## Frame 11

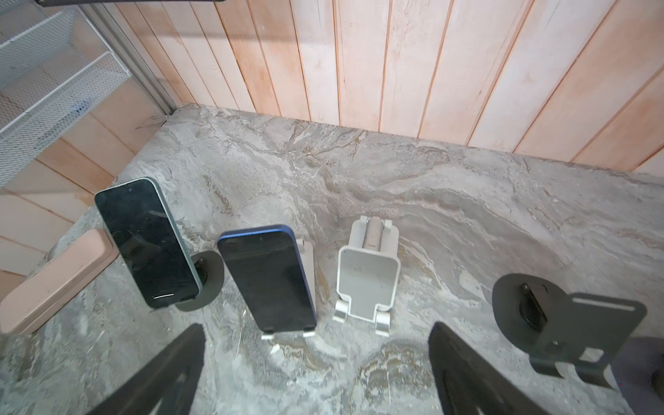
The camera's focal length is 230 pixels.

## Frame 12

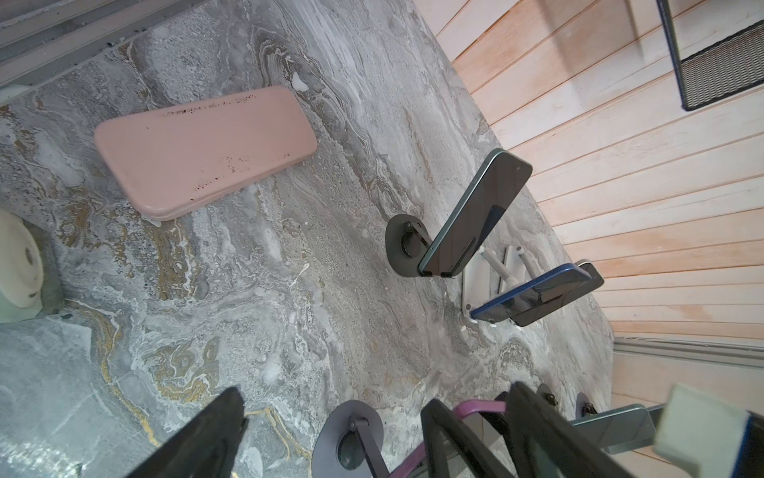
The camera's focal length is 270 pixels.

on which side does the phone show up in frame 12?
Right

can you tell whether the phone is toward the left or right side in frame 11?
Left

